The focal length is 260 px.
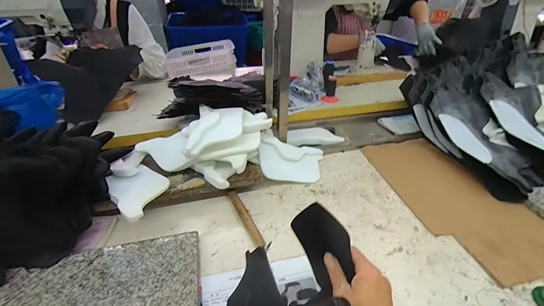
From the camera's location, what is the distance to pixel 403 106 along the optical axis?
3.224ft

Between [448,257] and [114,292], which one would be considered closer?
[114,292]

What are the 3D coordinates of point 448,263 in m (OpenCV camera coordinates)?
(0.357, 0.225, 0.528)

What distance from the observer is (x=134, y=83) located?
113.1cm

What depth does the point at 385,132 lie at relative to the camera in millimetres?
925

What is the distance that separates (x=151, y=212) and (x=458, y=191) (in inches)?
31.13

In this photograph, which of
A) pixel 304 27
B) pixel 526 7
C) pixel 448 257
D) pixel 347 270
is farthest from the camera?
pixel 526 7

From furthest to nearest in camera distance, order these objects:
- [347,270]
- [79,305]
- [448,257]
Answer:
[448,257], [79,305], [347,270]

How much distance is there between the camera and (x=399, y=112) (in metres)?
0.990

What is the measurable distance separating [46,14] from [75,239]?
725mm

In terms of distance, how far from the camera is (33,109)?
31.78 inches

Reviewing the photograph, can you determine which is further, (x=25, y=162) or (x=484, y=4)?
(x=484, y=4)

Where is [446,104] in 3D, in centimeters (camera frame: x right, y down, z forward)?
(53.7, -14.9, 80.4)

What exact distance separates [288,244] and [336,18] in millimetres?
1238

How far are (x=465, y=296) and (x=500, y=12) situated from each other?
55.70 inches

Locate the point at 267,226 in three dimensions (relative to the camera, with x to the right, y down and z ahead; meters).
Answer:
(-0.010, 0.169, 0.602)

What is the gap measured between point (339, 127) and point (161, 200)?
0.653 meters

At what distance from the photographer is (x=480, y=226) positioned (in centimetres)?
60.6

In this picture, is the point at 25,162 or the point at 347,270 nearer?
the point at 347,270

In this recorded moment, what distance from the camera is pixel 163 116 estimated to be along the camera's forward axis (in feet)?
2.532

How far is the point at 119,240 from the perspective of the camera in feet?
1.862

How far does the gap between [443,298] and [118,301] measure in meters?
0.577

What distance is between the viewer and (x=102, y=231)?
0.570m
